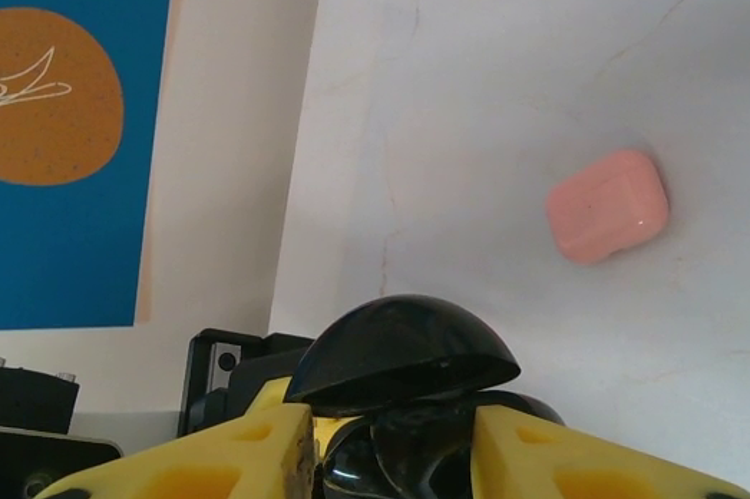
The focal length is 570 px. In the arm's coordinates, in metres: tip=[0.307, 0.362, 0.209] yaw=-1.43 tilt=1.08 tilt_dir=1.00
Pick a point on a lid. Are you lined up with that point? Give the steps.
Lid: pixel (405, 343)
Where the gripper would land if lowered straight down: (413, 429)
Error right in the image ≈ 0.001 m
Error up in the image ≈ 0.015 m
Image right, in the arm's axes = (cos(yaw), sin(yaw)) = (cos(-1.43), sin(-1.43)) = (0.140, -0.990)
Image up, in the arm's axes = (-sin(yaw), cos(yaw)) = (0.990, 0.140)
Move = error right × image right + error up × image up = 0.001 × (0.140, -0.990) + 0.015 × (0.990, 0.140) = (0.015, 0.001) m
Goal = tip + move = (0.307, 0.362) + (0.015, 0.001) = (0.322, 0.363) m
Length of the move = √(0.015² + 0.001²) = 0.015 m
Lined up (within 0.02 m)? 0.015 < 0.02, so yes
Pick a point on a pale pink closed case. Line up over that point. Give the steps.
Pale pink closed case: pixel (608, 205)
Where the gripper would land if lowered straight down: (413, 429)
Error right in the image ≈ -0.073 m, ignoring height (the point only appears right of the landing spot because of the viewpoint)
Error up in the image ≈ 0.070 m
Image right, in the arm's axes = (cos(yaw), sin(yaw)) = (cos(-1.43), sin(-1.43)) = (0.140, -0.990)
Image up, in the arm's axes = (-sin(yaw), cos(yaw)) = (0.990, 0.140)
Move = error right × image right + error up × image up = -0.073 × (0.140, -0.990) + 0.070 × (0.990, 0.140) = (0.059, 0.082) m
Goal = tip + move = (0.307, 0.362) + (0.059, 0.082) = (0.366, 0.444) m
Length of the move = √(0.059² + 0.082²) = 0.101 m
Lined up to begin with (within 0.02 m)? 0.101 ≥ 0.02, so no
